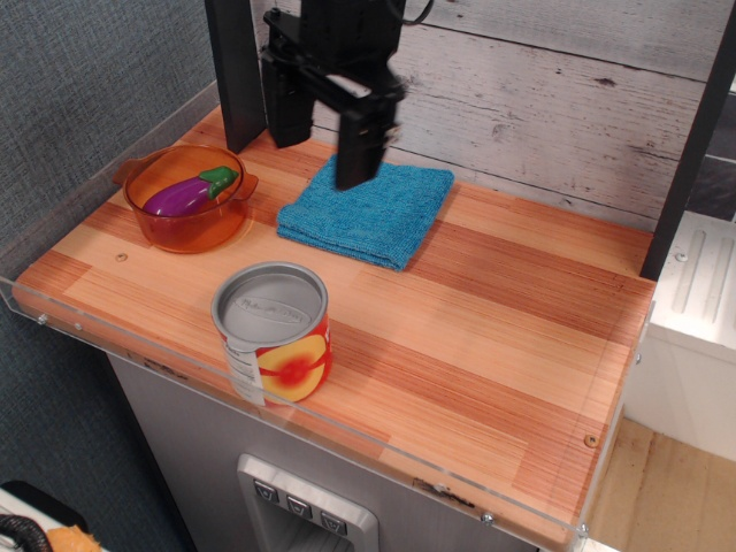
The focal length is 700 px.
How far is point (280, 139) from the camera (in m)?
0.403
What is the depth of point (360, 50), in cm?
34.6
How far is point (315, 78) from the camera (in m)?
0.366
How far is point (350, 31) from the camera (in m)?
0.334
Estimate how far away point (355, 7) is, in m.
0.327
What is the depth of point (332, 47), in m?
0.334
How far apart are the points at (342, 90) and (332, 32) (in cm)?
3.6
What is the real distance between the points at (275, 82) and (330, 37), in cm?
5.5
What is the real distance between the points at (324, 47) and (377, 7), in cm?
3.2
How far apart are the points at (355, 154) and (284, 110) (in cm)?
6.7
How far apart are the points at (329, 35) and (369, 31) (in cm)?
2.3
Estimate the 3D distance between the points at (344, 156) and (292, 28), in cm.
7.5
